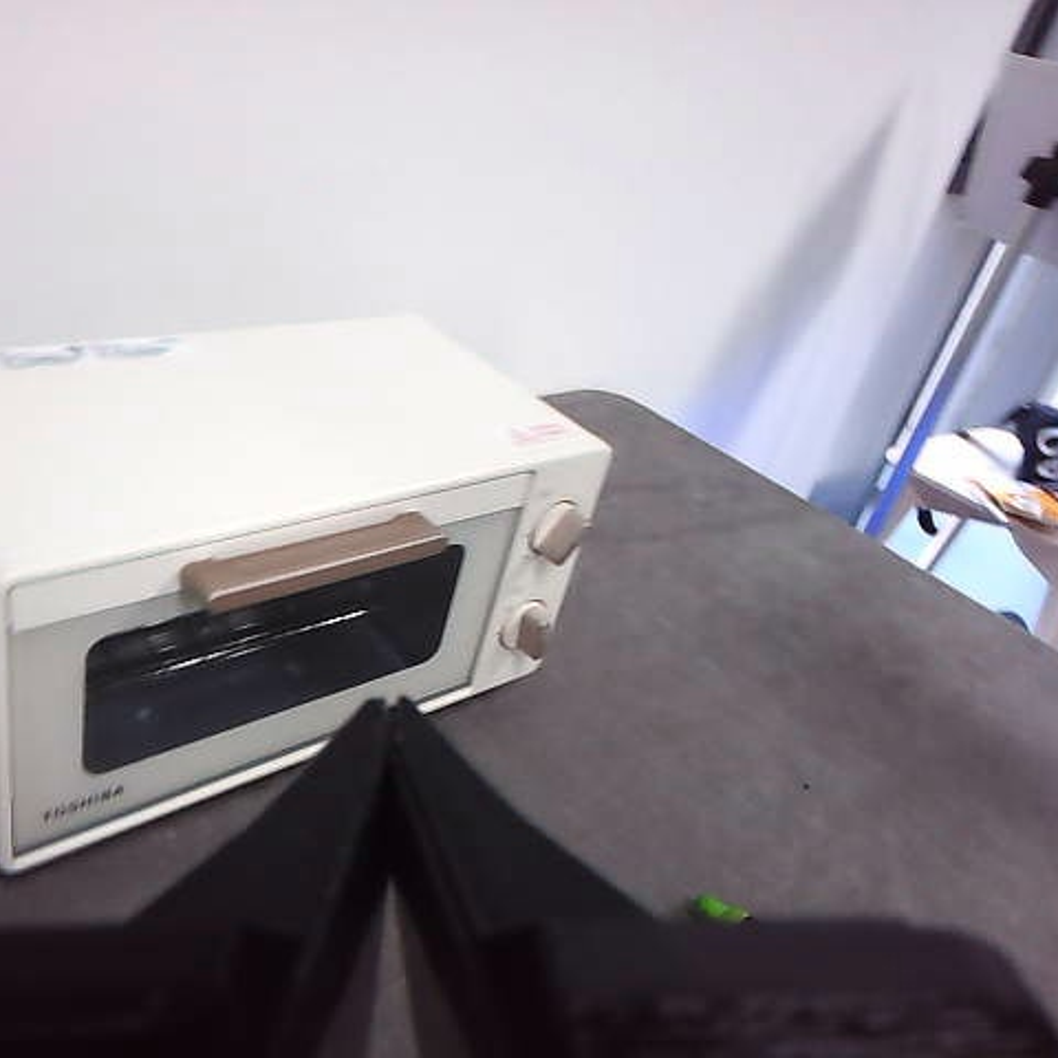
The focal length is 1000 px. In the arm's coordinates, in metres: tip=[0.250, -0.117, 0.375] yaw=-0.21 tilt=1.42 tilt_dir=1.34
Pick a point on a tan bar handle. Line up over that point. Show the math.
Tan bar handle: pixel (234, 583)
Going straight down, the gripper lands: below the image
Gap right in the image ≈ -0.044 m
Gap up in the image ≈ 0.277 m
Image right, in the arm's axes = (cos(yaw), sin(yaw)) = (cos(-0.21), sin(-0.21)) = (0.978, -0.208)
Image up, in the arm's axes = (-sin(yaw), cos(yaw)) = (0.208, 0.978)
Move = gap right × image right + gap up × image up = -0.044 × (0.978, -0.208) + 0.277 × (0.208, 0.978) = (0.015, 0.280) m
Goal = tip + move = (0.250, -0.117) + (0.015, 0.280) = (0.265, 0.163) m
Distance to move = √(0.015² + 0.280²) = 0.280 m
Lined up before the move (within 0.02 m)? 0.280 ≥ 0.02, so no
